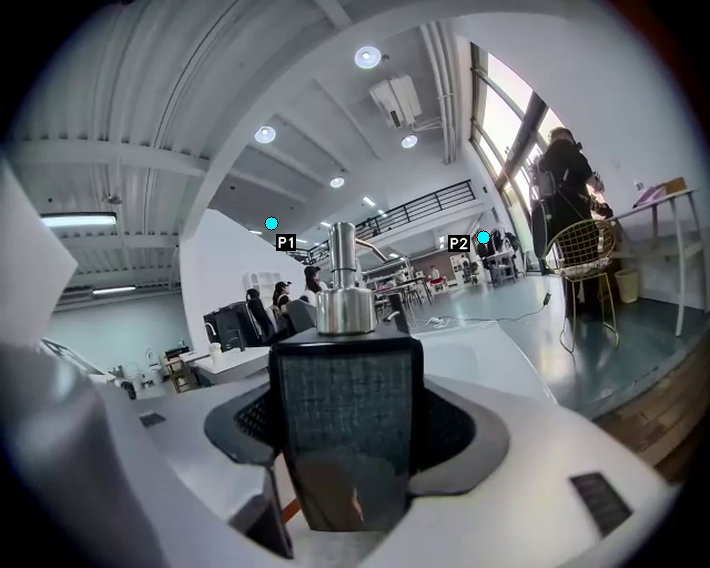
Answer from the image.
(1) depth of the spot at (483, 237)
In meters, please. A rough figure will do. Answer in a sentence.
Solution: From where the picture was taken, the spot at (483, 237) is about 4.6 m away.
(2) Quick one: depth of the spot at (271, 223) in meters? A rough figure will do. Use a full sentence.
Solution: The distance between the camera and the spot at (271, 223) comes out to 7.6 m.
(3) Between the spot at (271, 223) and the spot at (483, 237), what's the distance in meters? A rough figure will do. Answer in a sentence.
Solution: A straight line from the spot at (271, 223) to the spot at (483, 237) would be 9.1 m long.
